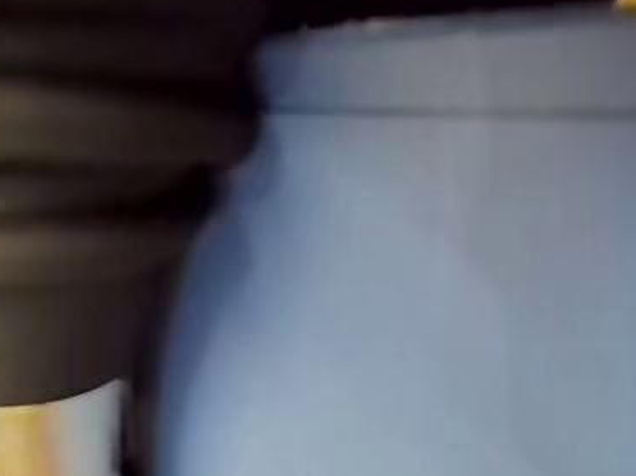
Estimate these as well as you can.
Question: How far is the spot at pixel x=170, y=226 from me, looking through this camera?
A: 9 millimeters
B: 80 millimeters
C: 19 millimeters
D: 39 millimeters
Answer: B: 80 millimeters

Question: How far is the spot at pixel x=578, y=84 from me, looking through this camera?
A: 64 millimeters
B: 21 millimeters
C: 37 millimeters
D: 112 millimeters
Answer: A: 64 millimeters

Question: How far is the spot at pixel x=549, y=184 from me, looking through this camera?
A: 67 millimeters
B: 37 millimeters
Answer: A: 67 millimeters

Question: How far is the blue folder @ x=523, y=411 from me, looking through this camera?
A: 138 millimeters
B: 73 millimeters
Answer: B: 73 millimeters

Question: How far is the spot at pixel x=12, y=365 from me, looking through this camera?
A: 167 millimeters
B: 81 millimeters
C: 343 millimeters
Answer: B: 81 millimeters

